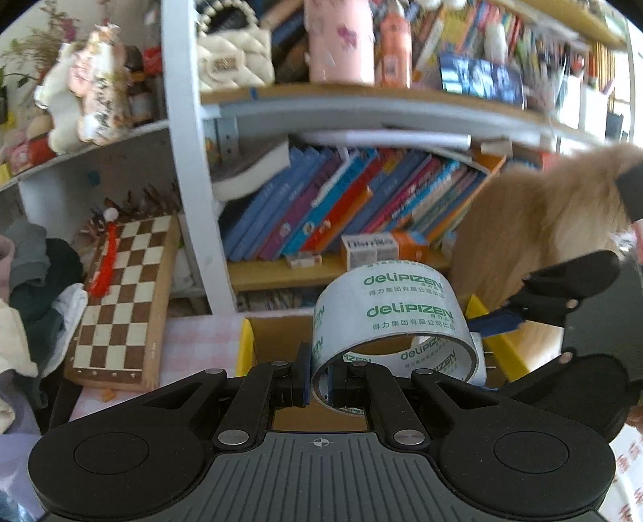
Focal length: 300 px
Prompt: The spot at pixel <383, 276> — depth (centimetres)? Just the number.
Response: 12.7

Prompt: what is distance between the yellow box near <246, 345> and the spot at pixel <121, 410>
I need it in centimetres. Just the number.
Response: 19.0

Prompt: What's the z-distance of the yellow box near <246, 345> from the camera (centimetres)? Just the number.
Response: 25.0

Prompt: How far away does the chessboard near <125, 304> sit from the point where this was shot (centimetres)? Just the number.
Response: 34.3

Prompt: Depth reading at the furry cat near <538, 225> (centimetres)? Just the number.
Response: 26.5

Prompt: How much distance separates the camera from the spot at pixel <146, 347> (centimetres)? Just the number.
Response: 31.7

Prompt: camera to the spot at pixel <476, 403> distance pls
I need it in centimetres. Just the number.
Response: 7.3

Prompt: From where this photo was taken, how far away is the spot at pixel <121, 410> (centimetres)? Just the number.
Response: 6.1

